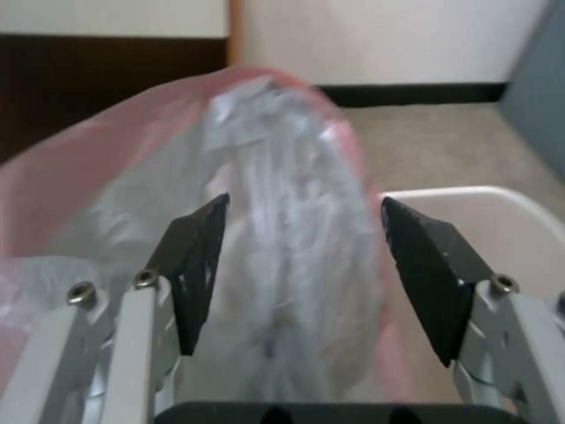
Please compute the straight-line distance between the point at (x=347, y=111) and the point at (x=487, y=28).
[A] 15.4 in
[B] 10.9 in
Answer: A
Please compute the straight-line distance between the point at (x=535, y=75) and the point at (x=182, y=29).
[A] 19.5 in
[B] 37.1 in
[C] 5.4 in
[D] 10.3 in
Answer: B
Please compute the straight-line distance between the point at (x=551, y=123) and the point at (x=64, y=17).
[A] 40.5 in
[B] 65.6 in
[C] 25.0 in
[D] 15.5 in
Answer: A
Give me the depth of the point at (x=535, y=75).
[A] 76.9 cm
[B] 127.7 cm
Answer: A
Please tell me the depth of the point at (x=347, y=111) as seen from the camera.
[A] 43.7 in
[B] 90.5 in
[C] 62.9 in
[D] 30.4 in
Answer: D
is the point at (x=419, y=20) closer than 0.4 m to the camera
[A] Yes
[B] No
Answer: B
